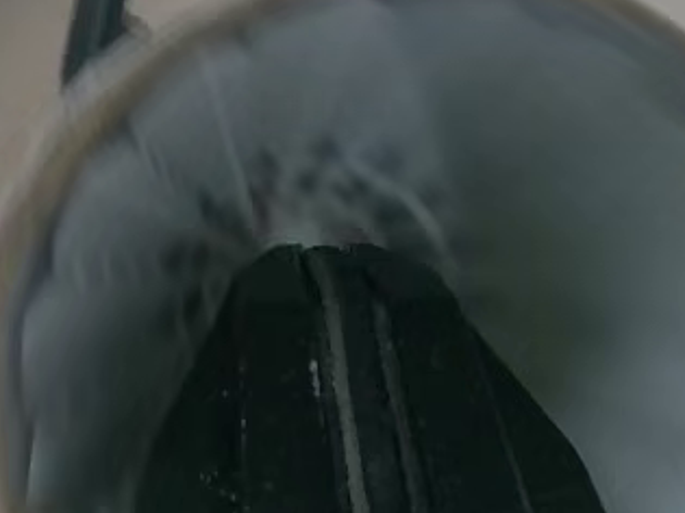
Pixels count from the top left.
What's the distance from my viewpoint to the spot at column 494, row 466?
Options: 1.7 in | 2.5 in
2.5 in
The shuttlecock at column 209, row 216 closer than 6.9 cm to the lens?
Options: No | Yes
No
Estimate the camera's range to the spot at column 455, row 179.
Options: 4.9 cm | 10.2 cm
10.2 cm
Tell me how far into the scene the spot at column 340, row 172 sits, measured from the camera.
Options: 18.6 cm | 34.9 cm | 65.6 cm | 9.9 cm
9.9 cm
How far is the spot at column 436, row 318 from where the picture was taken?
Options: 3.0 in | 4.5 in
3.0 in
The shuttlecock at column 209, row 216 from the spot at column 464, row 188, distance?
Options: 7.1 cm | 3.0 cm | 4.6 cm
3.0 cm
